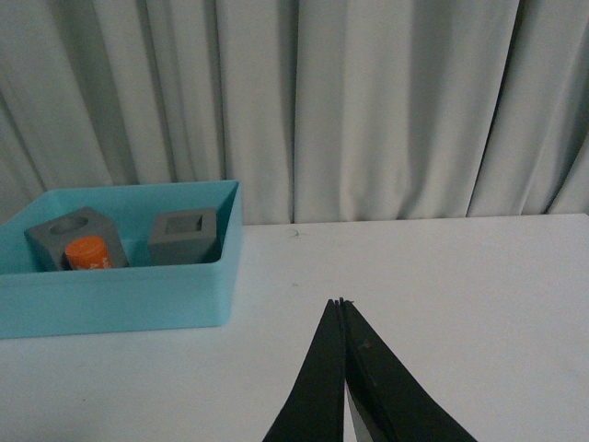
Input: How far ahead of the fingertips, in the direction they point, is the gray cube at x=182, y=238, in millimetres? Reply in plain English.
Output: About 335 mm, forward only.
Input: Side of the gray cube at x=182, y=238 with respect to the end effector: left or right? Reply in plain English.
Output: Left for the gray cube at x=182, y=238.
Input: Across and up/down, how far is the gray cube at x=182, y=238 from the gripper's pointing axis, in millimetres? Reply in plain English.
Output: It's 158 mm to the left and 189 mm down in the gripper's frame.
